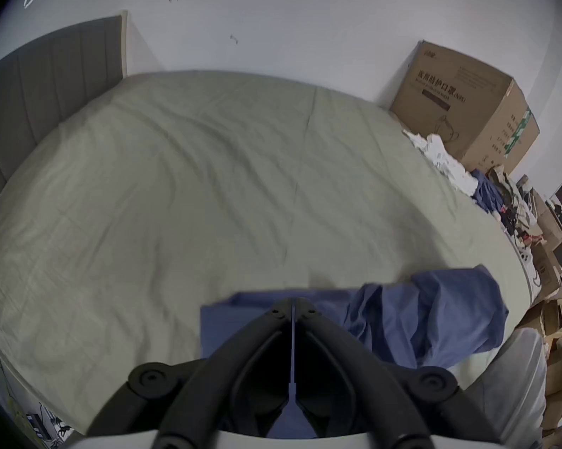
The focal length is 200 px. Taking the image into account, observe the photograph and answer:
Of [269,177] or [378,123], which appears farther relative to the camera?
[378,123]

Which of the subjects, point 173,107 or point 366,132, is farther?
point 366,132

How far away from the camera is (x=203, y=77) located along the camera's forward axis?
0.64m

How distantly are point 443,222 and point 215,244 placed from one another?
46.7 cm

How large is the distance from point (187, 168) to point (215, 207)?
0.319 ft

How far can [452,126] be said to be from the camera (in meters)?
0.55

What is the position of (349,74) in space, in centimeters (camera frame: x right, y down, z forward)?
(34.0, -77.6, 80.5)

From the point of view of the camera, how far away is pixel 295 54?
2.381 feet

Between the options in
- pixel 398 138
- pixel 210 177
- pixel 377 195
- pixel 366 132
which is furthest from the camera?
pixel 398 138

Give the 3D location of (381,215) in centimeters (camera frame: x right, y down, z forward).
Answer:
(17.4, -1.4, 32.1)

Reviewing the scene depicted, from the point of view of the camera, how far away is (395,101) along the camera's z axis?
2.926ft

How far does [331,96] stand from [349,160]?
0.55 metres

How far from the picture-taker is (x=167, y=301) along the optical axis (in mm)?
179

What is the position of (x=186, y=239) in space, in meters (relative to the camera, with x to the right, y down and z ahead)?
(-0.115, 0.019, 0.226)

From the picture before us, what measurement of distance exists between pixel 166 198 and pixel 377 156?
48.1cm

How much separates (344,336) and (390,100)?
1.29 metres

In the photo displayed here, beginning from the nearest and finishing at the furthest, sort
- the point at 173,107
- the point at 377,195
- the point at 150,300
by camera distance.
the point at 150,300 → the point at 377,195 → the point at 173,107

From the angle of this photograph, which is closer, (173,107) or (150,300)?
(150,300)

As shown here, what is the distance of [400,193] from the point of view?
14.86 inches

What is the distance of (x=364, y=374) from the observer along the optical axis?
0.157 ft

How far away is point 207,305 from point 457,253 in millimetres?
457

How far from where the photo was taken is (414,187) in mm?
414

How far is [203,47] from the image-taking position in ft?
2.14
